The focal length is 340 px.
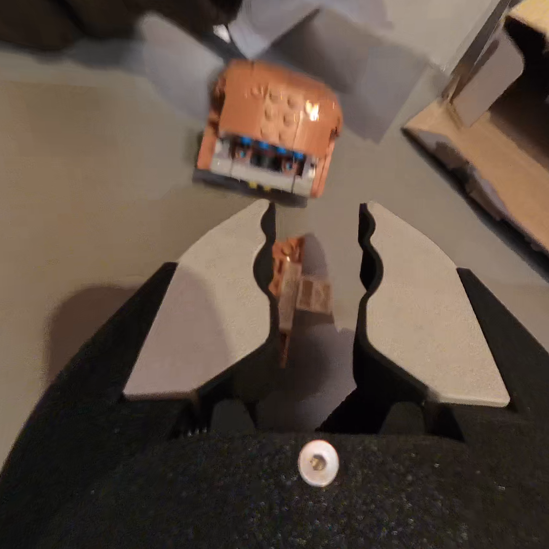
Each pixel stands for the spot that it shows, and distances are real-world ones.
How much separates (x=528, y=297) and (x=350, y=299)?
0.131 metres

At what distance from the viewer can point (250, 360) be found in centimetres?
7.3

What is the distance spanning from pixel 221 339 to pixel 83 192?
13.8 cm

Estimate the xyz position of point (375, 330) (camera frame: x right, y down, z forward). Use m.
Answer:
(0.023, 0.012, 0.076)

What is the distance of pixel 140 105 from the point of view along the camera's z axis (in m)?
0.197

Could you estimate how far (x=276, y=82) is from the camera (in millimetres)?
140

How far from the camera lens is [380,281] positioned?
8.7 cm

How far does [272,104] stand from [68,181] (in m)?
0.108

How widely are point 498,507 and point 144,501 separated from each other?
0.157ft

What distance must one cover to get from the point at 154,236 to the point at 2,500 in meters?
0.128

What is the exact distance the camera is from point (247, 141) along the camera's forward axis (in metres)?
0.147

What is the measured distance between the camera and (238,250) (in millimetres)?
100

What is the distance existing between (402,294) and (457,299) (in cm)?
1.3

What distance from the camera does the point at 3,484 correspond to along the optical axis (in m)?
0.061

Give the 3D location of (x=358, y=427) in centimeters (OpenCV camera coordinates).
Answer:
(4.0, 6.9, 16.4)

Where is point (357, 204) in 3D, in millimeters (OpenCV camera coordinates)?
(53, -45, 207)

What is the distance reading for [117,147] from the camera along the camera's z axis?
0.611 ft

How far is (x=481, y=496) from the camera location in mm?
48
